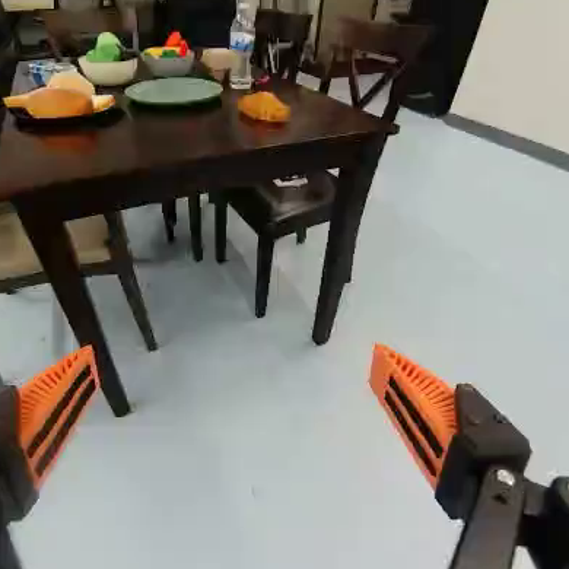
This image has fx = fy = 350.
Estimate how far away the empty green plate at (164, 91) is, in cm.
91.0
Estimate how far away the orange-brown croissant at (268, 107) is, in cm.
81.0
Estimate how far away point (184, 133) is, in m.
0.710
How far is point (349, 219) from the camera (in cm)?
90.9
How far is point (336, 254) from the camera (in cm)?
97.1
